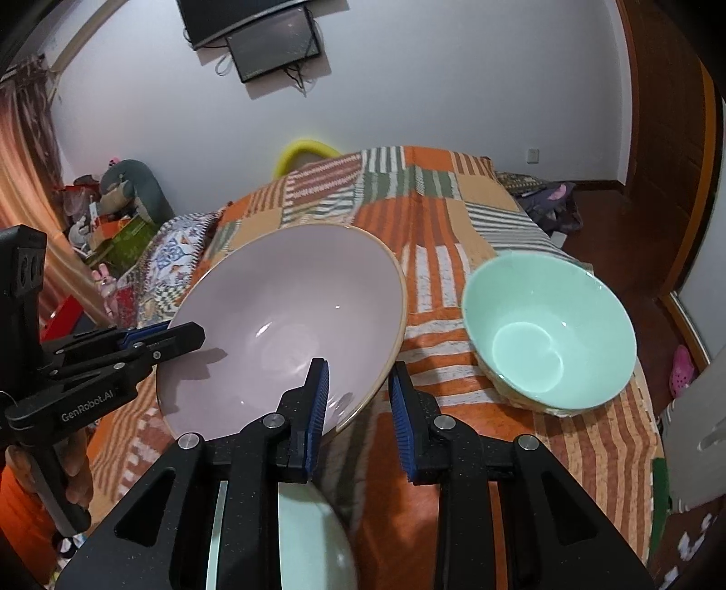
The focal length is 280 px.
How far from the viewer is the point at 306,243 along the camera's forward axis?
0.195 m

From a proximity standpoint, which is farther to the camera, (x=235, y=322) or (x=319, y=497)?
(x=235, y=322)

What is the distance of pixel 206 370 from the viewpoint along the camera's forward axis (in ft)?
0.538

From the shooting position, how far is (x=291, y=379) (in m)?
0.177

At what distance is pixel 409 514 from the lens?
136mm

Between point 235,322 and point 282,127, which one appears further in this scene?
point 282,127

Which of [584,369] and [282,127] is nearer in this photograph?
[584,369]

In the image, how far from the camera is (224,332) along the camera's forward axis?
190 mm

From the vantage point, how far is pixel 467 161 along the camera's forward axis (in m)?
0.563

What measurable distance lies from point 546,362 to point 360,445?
0.161m

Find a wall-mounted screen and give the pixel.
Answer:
[272, 46]

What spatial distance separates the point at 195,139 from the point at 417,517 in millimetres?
1697

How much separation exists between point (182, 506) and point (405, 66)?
4.902ft

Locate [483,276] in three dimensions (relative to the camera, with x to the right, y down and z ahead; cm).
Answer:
(10.2, -2.0, 20.7)

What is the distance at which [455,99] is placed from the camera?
1058 millimetres

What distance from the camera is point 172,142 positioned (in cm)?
113.5

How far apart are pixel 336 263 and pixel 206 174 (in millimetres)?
1560

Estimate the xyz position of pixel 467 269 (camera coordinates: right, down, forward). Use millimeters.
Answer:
(114, -32, 268)
